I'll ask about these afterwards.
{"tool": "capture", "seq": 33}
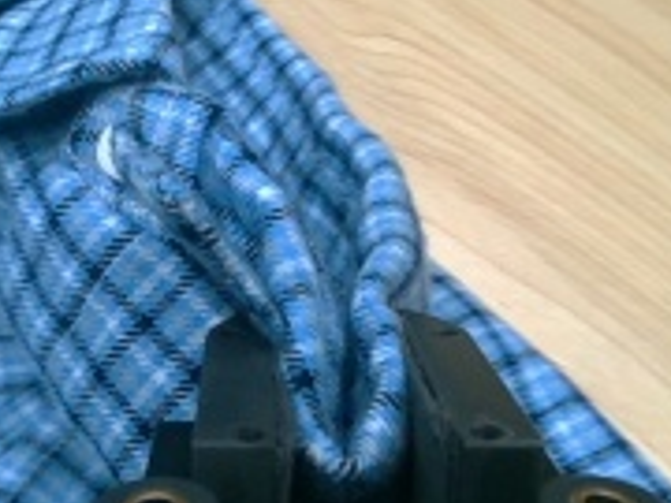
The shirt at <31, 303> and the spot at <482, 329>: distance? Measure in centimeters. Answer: 9.6
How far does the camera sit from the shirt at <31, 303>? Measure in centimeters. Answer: 11.5
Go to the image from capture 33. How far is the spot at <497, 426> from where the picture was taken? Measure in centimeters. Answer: 7.8
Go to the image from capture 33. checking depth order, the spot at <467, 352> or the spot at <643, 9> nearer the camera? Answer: spot at <467, 352>
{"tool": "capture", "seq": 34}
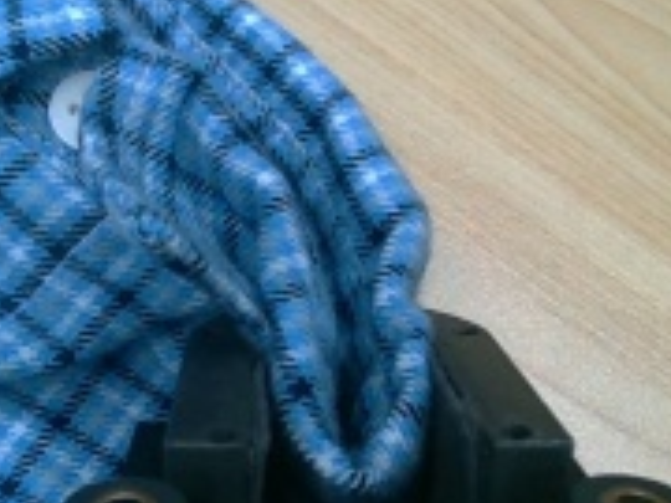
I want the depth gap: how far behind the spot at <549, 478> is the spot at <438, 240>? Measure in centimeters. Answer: 6.9
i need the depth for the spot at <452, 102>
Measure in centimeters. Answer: 15.1
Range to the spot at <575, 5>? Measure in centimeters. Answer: 16.8
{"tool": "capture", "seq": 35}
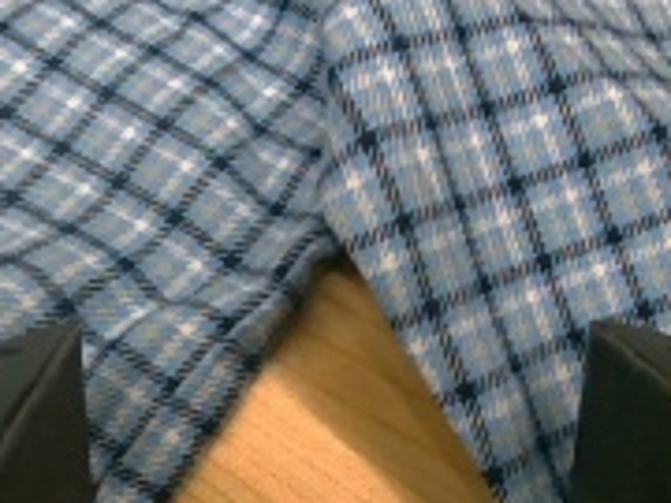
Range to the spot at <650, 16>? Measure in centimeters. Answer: 14.4
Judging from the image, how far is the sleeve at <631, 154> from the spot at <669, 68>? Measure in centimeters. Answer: 3.0
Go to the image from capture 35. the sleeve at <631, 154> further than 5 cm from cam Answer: yes
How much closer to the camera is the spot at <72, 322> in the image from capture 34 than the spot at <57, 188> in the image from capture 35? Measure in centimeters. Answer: 2.8
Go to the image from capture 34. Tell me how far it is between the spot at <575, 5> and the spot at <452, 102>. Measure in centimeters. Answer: 3.8
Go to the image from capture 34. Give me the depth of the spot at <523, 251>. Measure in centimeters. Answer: 14.1
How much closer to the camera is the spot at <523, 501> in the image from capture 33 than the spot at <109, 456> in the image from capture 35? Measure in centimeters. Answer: 3.1
